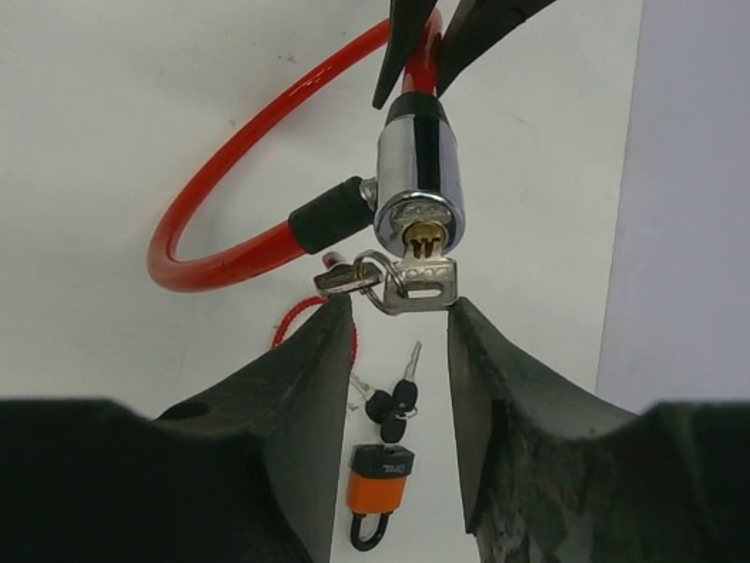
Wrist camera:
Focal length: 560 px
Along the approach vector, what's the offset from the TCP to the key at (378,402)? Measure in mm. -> Approx. 89 millimeters
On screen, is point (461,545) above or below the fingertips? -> Below
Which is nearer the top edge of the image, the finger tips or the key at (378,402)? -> The finger tips
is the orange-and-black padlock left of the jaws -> Yes
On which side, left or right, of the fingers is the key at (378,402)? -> Left
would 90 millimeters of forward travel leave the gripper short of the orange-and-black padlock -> No
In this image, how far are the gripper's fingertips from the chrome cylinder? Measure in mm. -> Approx. 33 millimeters
